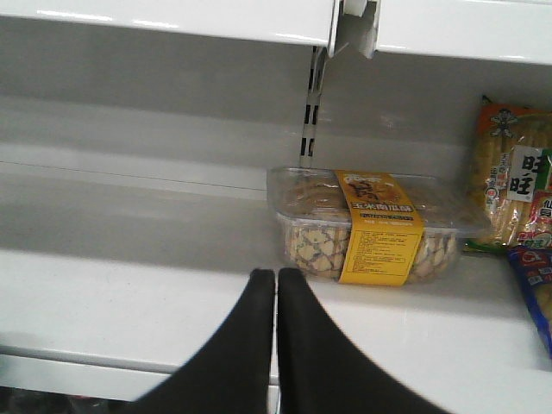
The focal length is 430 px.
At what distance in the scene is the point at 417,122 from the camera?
607 millimetres

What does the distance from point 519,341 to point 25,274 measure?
51.3 centimetres

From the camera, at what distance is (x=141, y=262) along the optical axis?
497 mm

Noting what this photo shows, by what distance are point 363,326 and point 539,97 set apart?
407 mm

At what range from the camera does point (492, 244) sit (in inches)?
22.34

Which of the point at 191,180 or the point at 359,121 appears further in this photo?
the point at 191,180

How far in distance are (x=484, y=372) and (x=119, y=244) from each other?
0.42 m

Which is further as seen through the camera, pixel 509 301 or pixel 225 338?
pixel 509 301

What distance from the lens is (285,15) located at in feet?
0.78

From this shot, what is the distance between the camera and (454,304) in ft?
1.55

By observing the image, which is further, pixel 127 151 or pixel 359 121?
pixel 127 151

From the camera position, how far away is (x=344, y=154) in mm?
637

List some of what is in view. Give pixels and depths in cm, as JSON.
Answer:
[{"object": "cookie box", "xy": [371, 228], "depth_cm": 43.6}]

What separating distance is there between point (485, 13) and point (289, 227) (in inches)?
11.40

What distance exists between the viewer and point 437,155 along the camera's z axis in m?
0.63

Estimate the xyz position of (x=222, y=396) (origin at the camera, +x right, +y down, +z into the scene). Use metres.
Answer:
(-0.008, 0.029, 0.062)

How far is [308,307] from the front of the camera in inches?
3.69

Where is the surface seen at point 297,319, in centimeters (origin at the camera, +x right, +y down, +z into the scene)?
(0.5, 2.6, 8.8)
